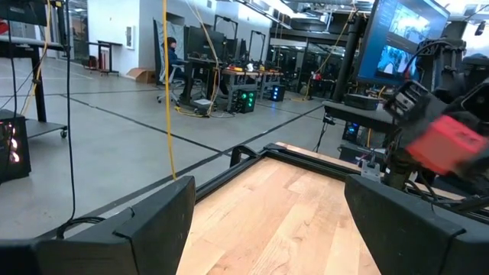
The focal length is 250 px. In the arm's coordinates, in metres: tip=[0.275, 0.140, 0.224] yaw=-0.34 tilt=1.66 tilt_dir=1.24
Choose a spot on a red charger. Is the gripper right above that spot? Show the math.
Red charger: at (448, 144)
Going straight down, the gripper lands: below the image
Error right in the image ≈ 0.237 m
Error up in the image ≈ 0.182 m
Image right, in the arm's axes = (cos(yaw), sin(yaw)) = (cos(-0.34), sin(-0.34)) = (0.943, -0.333)
Image up, in the arm's axes = (-sin(yaw), cos(yaw)) = (0.333, 0.943)
Move = error right × image right + error up × image up = 0.237 × (0.943, -0.333) + 0.182 × (0.333, 0.943) = (0.284, 0.093) m
New position = tip + move = (0.275, 0.140) + (0.284, 0.093) = (0.559, 0.233) m
Length of the move = √(0.284² + 0.093²) = 0.299 m
Lined up (within 0.02 m)? 0.299 ≥ 0.02, so no
